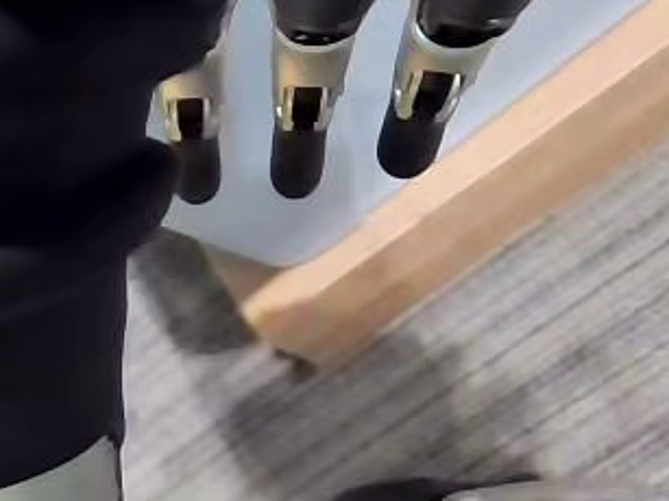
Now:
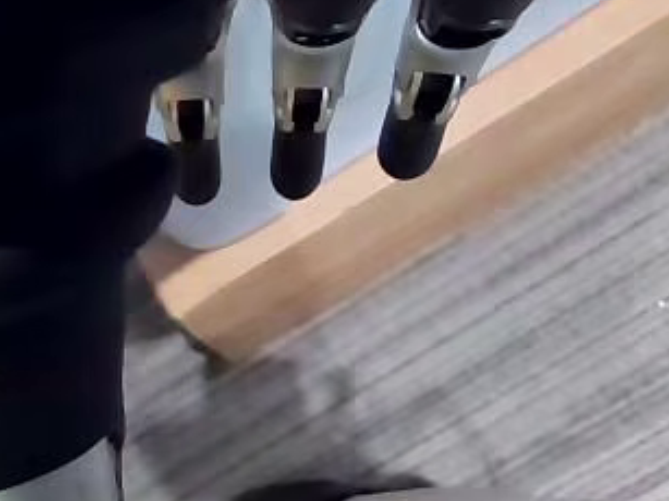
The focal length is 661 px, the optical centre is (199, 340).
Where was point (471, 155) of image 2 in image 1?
[555, 144]
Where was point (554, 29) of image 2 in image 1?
[636, 9]
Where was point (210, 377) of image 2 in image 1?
[296, 383]
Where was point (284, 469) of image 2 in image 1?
[381, 468]
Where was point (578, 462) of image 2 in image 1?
out of view
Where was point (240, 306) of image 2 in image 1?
[325, 316]
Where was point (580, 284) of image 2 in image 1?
out of view
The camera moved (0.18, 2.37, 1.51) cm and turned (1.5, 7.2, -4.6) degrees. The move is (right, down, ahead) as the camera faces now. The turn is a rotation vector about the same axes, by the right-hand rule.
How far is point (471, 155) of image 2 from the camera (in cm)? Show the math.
Match in image 1: (555, 144)
Lens distortion: small
With the camera's turn undone = (555, 144) rotated by (-1.5, -7.2, 4.6) degrees = (465, 197)
Parallax in y = 197 - 155 = 42 px
Pixels from centre = 197 - 340 = -143 px
Depth = (focal length * move down - pixels from centre * move ahead) / parallax = (661 * 2.37 - (-143) * 1.51) / 42 = (1566.57 - (-215.93)) / 42 = 1782.5 / 42 = 42.4 cm
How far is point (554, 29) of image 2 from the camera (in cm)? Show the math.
Match in image 1: (636, 9)
Lens distortion: small
With the camera's turn undone = (636, 9) rotated by (-1.5, -7.2, 4.6) degrees = (543, 83)
Parallax in y = 83 - 29 = 54 px
Pixels from centre = 83 - 340 = -257 px
Depth = (focal length * move down - pixels from centre * move ahead) / parallax = (661 * 2.37 - (-257) * 1.51) / 54 = (1566.57 - (-388.07)) / 54 = 1954.64 / 54 = 36.2 cm
